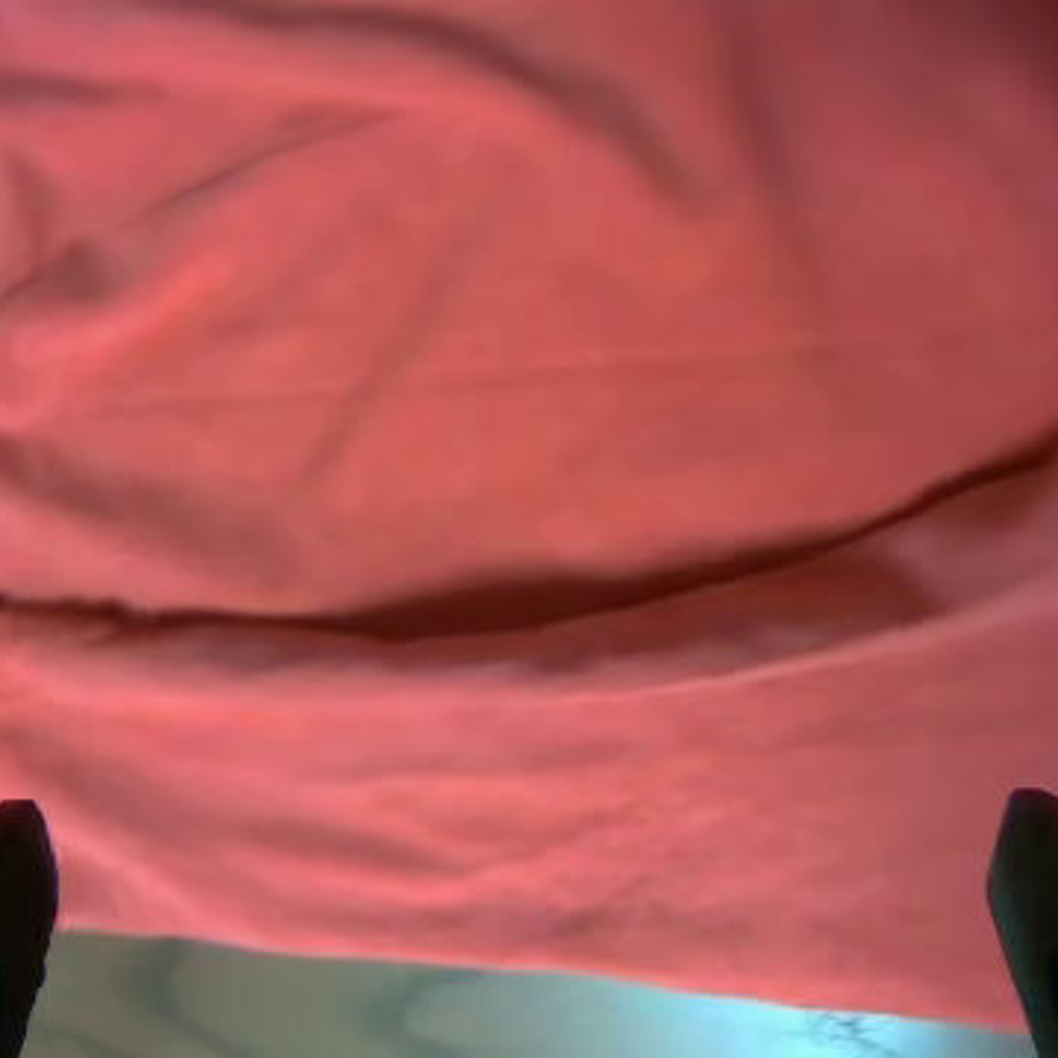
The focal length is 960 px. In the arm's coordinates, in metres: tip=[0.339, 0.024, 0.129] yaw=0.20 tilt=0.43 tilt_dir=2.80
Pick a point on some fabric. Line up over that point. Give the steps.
Fabric: pixel (501, 456)
Where the gripper would land: (736, 556)
Gap right in the picture ≈ -0.060 m
Gap up in the picture ≈ 0.020 m
Picture right, in the arm's axes = (cos(yaw), sin(yaw)) = (cos(0.20), sin(0.20)) = (0.980, 0.199)
Picture up, in the arm's axes = (-sin(yaw), cos(yaw)) = (-0.199, 0.980)
Move = gap right × picture right + gap up × picture up = -0.060 × (0.980, 0.199) + 0.020 × (-0.199, 0.980) = (-0.063, 0.008) m
Target = tip + move = (0.339, 0.024) + (-0.063, 0.008) = (0.276, 0.032) m
Length of the move = √((-0.063)² + 0.008²) = 0.064 m
Lined up to begin with (within 0.02 m)? 0.064 ≥ 0.02, so no
